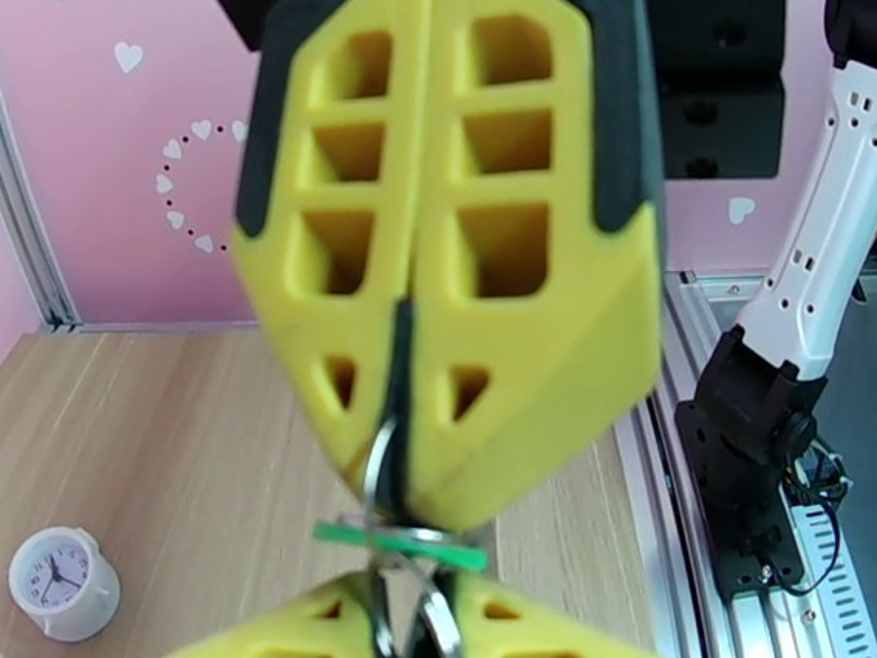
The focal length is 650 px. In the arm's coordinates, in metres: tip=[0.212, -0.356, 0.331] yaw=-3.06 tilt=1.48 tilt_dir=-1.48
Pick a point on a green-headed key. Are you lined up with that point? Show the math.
Green-headed key: at (399, 541)
Where the gripper would land if lowered vertically: (430, 596)
Offset right in the picture ~ 0.000 m
Offset up in the picture ~ -0.012 m (measured parallel to the ground, though from here the point appears above the landing spot)
Picture right, in the arm's axes = (cos(yaw), sin(yaw)) = (cos(-3.06), sin(-3.06)) = (-0.997, -0.082)
Picture up, in the arm's axes = (-sin(yaw), cos(yaw)) = (0.082, -0.997)
Move = offset right * picture right + offset up * picture up = 0.000 * (-0.997, -0.082) + (-0.012) * (0.082, -0.997) = (-0.001, 0.012) m
Target = tip + move = (0.212, -0.356) + (-0.001, 0.012) = (0.211, -0.344) m
Length of the move = sqrt((-0.001)**2 + 0.012**2) = 0.012 m
Lined up (within 0.02 m)? 0.012 < 0.02, so yes
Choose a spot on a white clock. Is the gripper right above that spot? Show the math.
White clock: at (65, 582)
Where the gripper would land if lowered vertically: (430, 596)
Offset right in the picture ~ -0.304 m
Offset up in the picture ~ 0.161 m
Picture right, in the arm's axes = (cos(yaw), sin(yaw)) = (cos(-3.06), sin(-3.06)) = (-0.997, -0.082)
Picture up, in the arm's axes = (-sin(yaw), cos(yaw)) = (0.082, -0.997)
Move = offset right * picture right + offset up * picture up = -0.304 * (-0.997, -0.082) + 0.161 * (0.082, -0.997) = (0.316, -0.136) m
Target = tip + move = (0.212, -0.356) + (0.316, -0.136) = (0.528, -0.492) m
Length of the move = sqrt(0.316**2 + (-0.136)**2) = 0.344 m
Lined up (within 0.02 m)? 0.344 >= 0.02, so no
